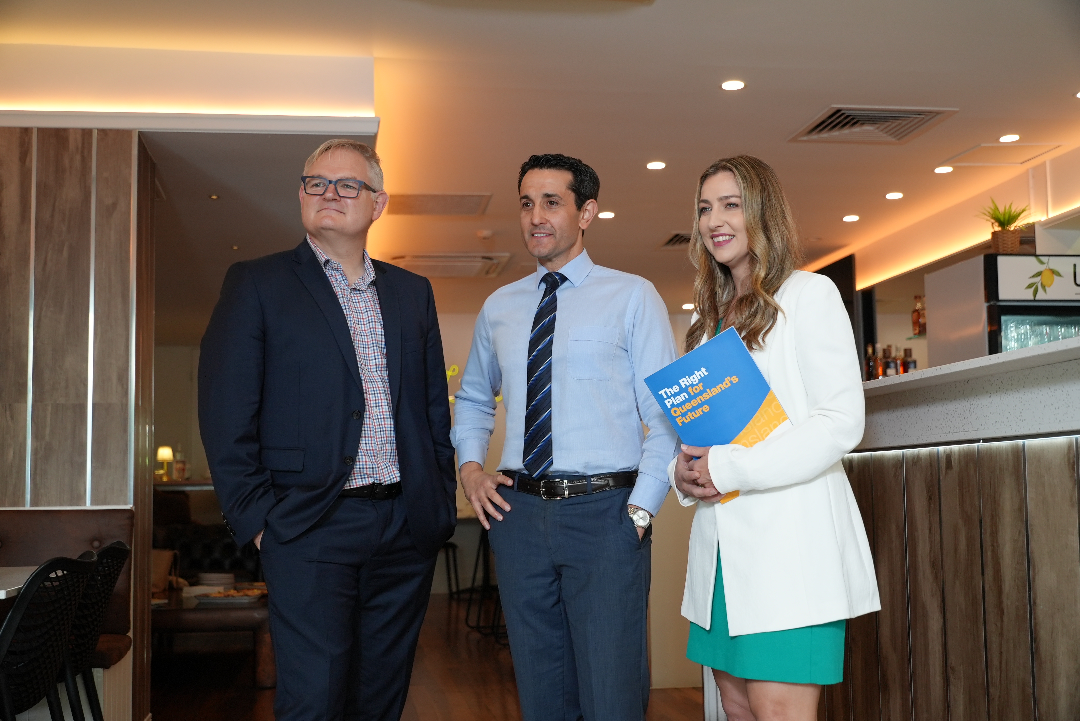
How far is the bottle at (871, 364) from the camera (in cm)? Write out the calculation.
Endpoints: (871, 342), (870, 380)
True size ~ 26.2 cm
Apparent size = sqrt((871 - 870)**2 + (380 - 342)**2) = 38 px
Focal length ~ 1260 px
Distance = focal length * true size / apparent size = 1260 * 26.2 / 38 = 868.7 cm
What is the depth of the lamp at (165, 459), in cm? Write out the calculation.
Endpoints: (165, 445), (164, 480)
True size ~ 27.0 cm
Apparent size = sqrt((165 - 164)**2 + (480 - 445)**2) = 35 px
Distance = focal length * true size / apparent size = 1260 * 27.0 / 35 = 972.0 cm
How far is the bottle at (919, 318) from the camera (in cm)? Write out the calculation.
Endpoints: (919, 295), (918, 335)
True size ~ 28.4 cm
Apparent size = sqrt((919 - 918)**2 + (335 - 295)**2) = 40 px
Distance = focal length * true size / apparent size = 1260 * 28.4 / 40 = 894.6 cm
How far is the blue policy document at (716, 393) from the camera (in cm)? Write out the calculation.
Endpoints: (692, 349), (752, 445)
True size ~ 22.8 cm
Apparent size = sqrt((752 - 692)**2 + (445 - 349)**2) = 113 px
Distance = focal length * true size / apparent size = 1260 * 22.8 / 113 = 254.2 cm
